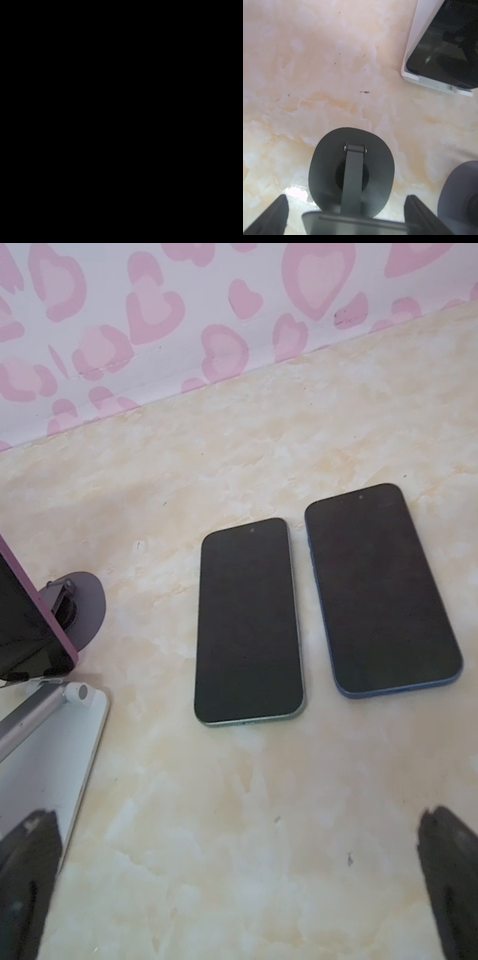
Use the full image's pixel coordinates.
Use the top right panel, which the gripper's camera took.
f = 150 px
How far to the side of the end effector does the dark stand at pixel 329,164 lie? 1.4 centimetres to the left
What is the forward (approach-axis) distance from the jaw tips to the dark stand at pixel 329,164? approx. 4.8 centimetres
